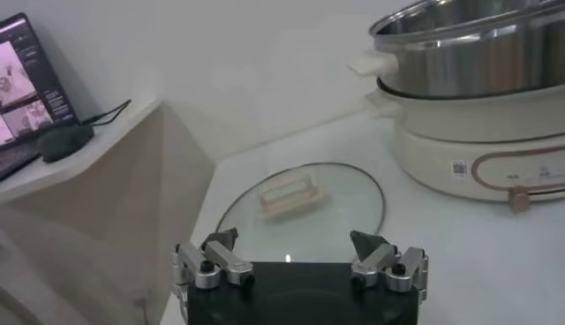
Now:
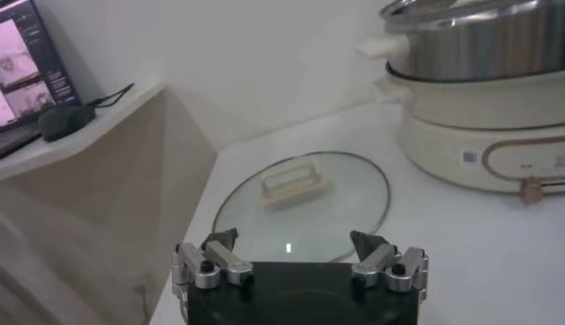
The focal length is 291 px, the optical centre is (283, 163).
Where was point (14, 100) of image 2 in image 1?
[12, 119]
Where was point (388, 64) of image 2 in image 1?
[379, 79]
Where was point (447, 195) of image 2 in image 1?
[439, 205]
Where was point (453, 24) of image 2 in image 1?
[438, 45]
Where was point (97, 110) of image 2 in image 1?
[96, 128]
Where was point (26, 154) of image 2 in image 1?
[27, 176]
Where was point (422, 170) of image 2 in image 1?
[415, 180]
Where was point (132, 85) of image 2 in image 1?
[130, 101]
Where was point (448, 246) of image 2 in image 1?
[442, 256]
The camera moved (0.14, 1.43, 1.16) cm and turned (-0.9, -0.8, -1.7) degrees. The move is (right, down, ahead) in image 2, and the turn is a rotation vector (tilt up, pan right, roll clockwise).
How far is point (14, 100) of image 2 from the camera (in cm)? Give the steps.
In image 1: (12, 119)
Lens distortion: small
Without the rotation = (12, 119) rotated by (0.9, 0.8, 1.7) degrees = (20, 107)
Disparity in y = 107 - 100 = 7 px, too small to triangulate
Estimated depth ≈ 65.3 cm
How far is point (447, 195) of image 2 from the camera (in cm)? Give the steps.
In image 1: (439, 205)
Lens distortion: small
Without the rotation = (439, 205) rotated by (0.9, 0.8, 1.7) degrees = (443, 205)
Disparity in y = 205 - 195 = 10 px
Pixels from centre = 205 - 163 = 42 px
Depth = (focal length × move down - pixels from centre × move ahead) / disparity = (291 × 1.43 - 42 × 1.16) / 10 = (416.13 - 48.72) / 10 = 367.41 / 10 = 36.7 cm
